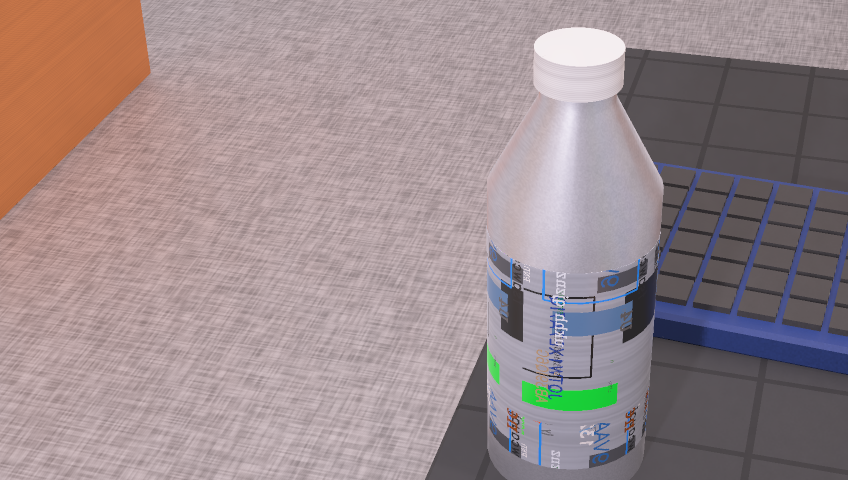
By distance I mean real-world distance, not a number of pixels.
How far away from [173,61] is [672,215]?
2.159 meters

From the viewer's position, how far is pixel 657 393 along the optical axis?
1.933 feet

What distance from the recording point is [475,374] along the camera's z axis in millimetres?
603

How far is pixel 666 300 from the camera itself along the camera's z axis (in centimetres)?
61.9

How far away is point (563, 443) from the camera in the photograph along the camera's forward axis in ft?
1.717

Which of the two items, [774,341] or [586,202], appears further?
[774,341]

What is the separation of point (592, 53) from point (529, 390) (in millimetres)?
127

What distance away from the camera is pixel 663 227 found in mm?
667

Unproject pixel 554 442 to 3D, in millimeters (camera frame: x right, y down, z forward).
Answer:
(48, 74, 524)

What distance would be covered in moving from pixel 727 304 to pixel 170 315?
4.905 feet

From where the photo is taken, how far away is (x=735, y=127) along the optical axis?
77.9 centimetres

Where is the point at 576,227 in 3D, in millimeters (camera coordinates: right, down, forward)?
(51, -4, 473)

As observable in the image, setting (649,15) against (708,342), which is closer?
(708,342)

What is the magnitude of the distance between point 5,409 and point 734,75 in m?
1.293

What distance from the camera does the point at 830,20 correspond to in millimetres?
2799

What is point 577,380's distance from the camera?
0.507 metres

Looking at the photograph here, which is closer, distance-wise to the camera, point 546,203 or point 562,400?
point 546,203
